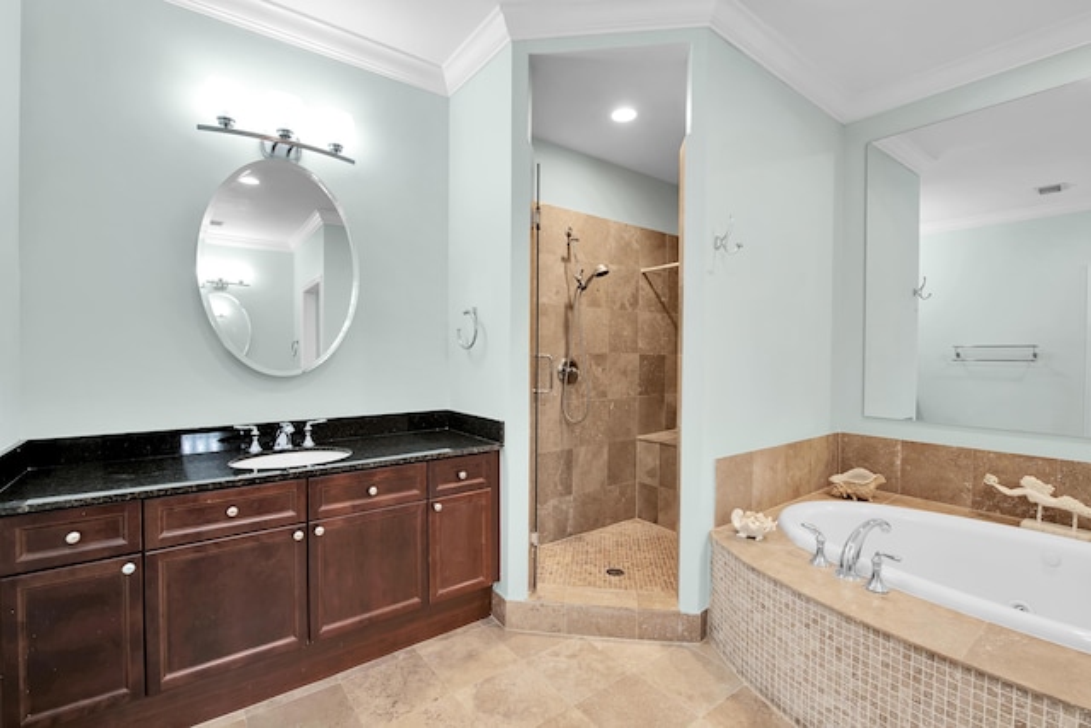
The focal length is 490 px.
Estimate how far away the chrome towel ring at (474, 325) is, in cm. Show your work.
Edges: (467, 308), (467, 350)
Physical span ≈ 21.9 cm
Span in pixels = 350 − 308 = 42 px
Depth = focal length × physical span ÷ span in pixels = 490 × 21.9 ÷ 42 = 255.5 cm
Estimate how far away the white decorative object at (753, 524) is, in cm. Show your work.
Edges: (730, 521), (776, 529)
Physical span ≈ 20.5 cm
Span in pixels = √((776 − 730)² + (529 − 521)²) = 47 px
Depth = focal length × physical span ÷ span in pixels = 490 × 20.5 ÷ 47 = 213.7 cm
